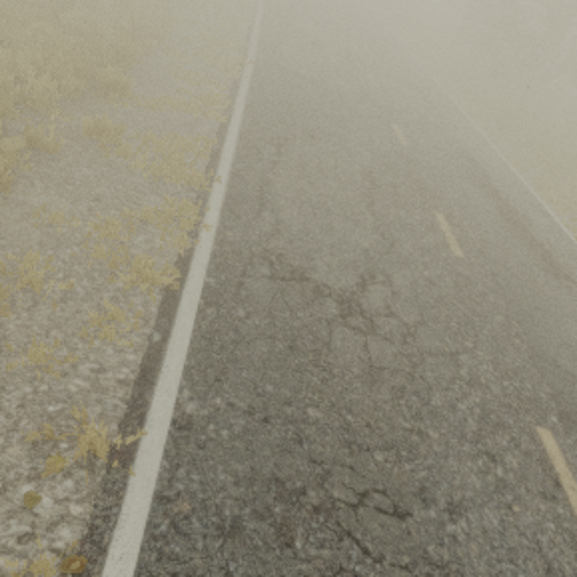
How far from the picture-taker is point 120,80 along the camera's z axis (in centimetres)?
1043

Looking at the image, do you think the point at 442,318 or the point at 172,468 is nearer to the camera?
the point at 172,468

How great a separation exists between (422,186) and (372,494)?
7551 mm

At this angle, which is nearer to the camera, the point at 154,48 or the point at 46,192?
the point at 46,192

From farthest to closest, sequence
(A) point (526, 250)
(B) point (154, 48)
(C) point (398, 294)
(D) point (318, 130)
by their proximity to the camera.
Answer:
(B) point (154, 48)
(D) point (318, 130)
(A) point (526, 250)
(C) point (398, 294)

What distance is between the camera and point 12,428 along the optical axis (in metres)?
4.78

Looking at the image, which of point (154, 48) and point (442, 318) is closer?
point (442, 318)

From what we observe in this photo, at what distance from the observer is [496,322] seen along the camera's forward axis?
795cm

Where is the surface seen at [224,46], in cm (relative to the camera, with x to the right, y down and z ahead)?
(-163, -628, 1609)

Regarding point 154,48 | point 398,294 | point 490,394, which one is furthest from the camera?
point 154,48

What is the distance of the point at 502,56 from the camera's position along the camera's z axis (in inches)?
1120

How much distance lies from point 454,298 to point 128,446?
470cm

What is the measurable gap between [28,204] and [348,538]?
188 inches

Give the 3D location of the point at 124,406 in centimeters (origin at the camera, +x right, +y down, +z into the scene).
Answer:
(-120, 85, 518)

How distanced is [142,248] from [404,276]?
323cm

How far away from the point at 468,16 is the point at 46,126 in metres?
34.8

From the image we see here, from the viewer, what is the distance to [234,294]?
6669 millimetres

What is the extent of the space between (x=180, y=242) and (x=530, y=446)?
4.18 metres

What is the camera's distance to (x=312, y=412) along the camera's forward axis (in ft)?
18.2

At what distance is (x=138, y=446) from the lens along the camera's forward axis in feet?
15.8

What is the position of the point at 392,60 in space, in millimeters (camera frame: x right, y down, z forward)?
(3976, -8750, 23235)

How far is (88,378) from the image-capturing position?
5334mm
